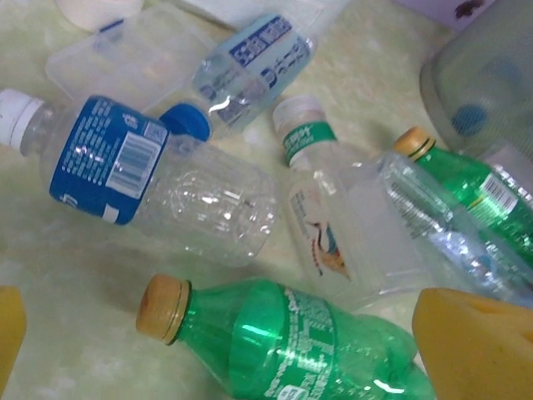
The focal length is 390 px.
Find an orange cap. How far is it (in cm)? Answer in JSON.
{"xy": [164, 303], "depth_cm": 18.4}
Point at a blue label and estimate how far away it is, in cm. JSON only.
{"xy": [115, 146], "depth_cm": 19.4}
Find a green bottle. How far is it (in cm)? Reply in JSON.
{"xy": [271, 341], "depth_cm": 18.1}
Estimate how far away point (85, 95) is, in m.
0.25
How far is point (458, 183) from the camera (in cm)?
32.0
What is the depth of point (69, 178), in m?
0.19
